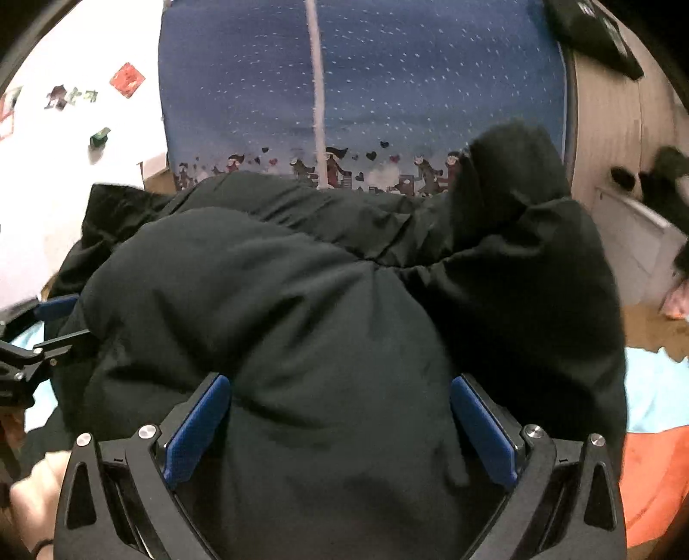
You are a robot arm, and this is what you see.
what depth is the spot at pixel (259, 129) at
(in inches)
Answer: 27.5 inches
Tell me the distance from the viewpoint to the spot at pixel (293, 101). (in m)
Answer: 0.627 metres
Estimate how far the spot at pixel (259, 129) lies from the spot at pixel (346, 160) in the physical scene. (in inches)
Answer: 12.3 inches
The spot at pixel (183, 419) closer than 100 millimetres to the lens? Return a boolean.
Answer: True
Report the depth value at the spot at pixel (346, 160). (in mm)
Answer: 697 millimetres
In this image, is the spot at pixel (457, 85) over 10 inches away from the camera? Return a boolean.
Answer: True
